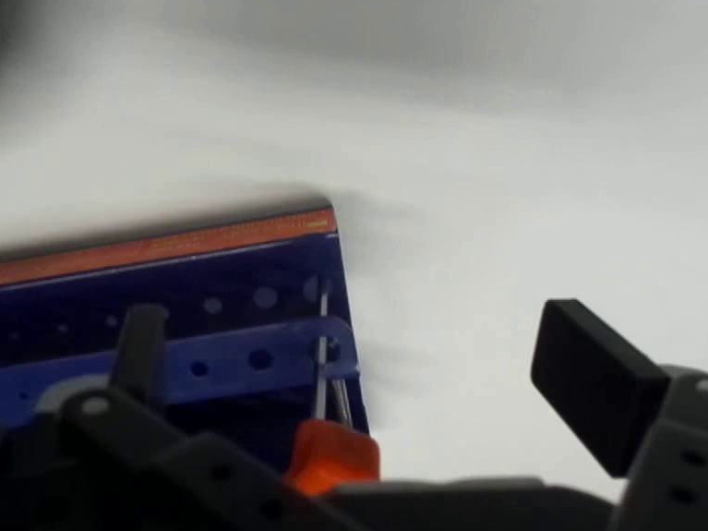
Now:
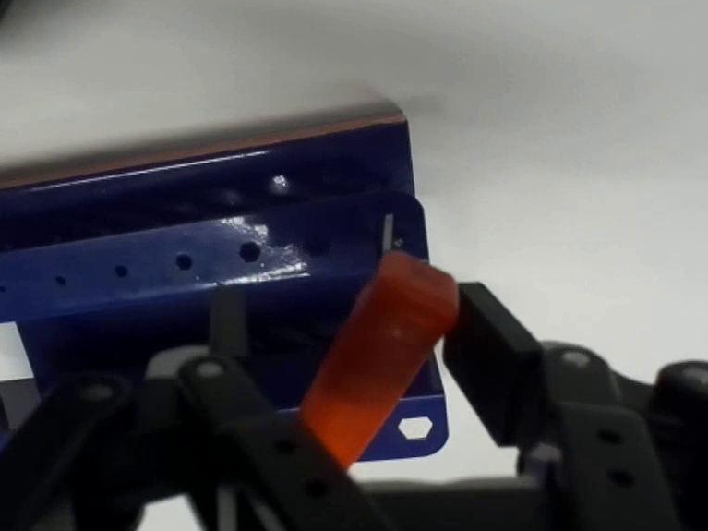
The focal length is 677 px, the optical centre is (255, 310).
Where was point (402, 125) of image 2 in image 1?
[332, 232]
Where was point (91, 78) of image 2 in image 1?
[37, 177]
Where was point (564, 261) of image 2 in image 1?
[486, 330]
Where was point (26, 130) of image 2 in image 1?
out of view
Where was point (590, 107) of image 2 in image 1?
[502, 198]
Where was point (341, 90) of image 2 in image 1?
[277, 185]
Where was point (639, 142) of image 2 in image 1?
[546, 227]
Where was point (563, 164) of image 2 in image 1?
[481, 247]
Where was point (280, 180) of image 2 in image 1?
[225, 281]
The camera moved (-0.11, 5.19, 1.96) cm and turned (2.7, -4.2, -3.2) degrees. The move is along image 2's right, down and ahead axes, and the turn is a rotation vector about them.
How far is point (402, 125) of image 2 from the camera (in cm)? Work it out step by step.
Same point in image 1: (332, 232)
Lens distortion: small
Without the rotation = (332, 232) rotated by (-2.7, 4.2, 3.2) degrees = (386, 269)
Shift in y = 269 - 125 = 144 px
Pixels from centre = 269 - 310 = -41 px
Depth = (focal length * move down - pixels from centre * move ahead) / shift = (677 * 5.19 - (-41) * 1.96) / 144 = (3513.63 - (-80.36)) / 144 = 3593.99 / 144 = 25.0 cm
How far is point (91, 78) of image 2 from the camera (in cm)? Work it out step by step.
Same point in image 1: (37, 177)
Lens distortion: small
Without the rotation = (37, 177) rotated by (-2.7, 4.2, 3.2) degrees = (99, 202)
Shift in y = 202 - 78 = 124 px
Pixels from centre = 202 - 310 = -108 px
Depth = (focal length * move down - pixels from centre * move ahead) / shift = (677 * 5.19 - (-108) * 1.96) / 124 = (3513.63 - (-211.68)) / 124 = 3725.31 / 124 = 30.0 cm
